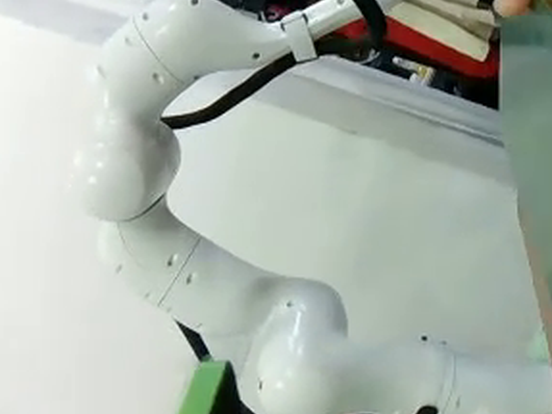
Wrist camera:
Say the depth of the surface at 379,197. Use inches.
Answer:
74.8
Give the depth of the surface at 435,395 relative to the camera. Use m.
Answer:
0.859
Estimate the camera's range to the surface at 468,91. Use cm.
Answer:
225.7
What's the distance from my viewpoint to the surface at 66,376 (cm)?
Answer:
258.6
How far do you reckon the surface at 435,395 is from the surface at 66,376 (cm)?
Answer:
205.1
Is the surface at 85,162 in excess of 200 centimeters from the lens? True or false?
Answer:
False.
